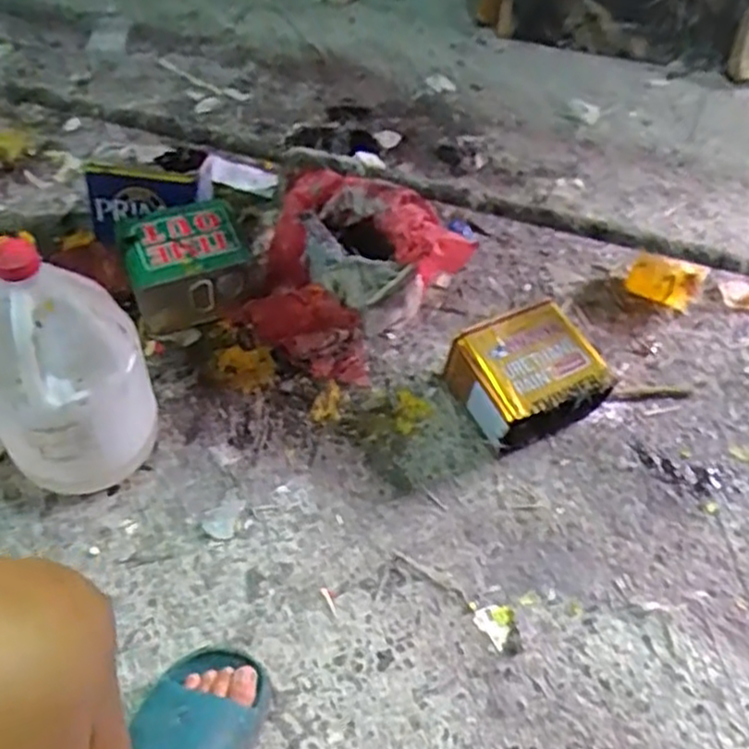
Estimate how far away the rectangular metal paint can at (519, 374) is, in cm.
97.8
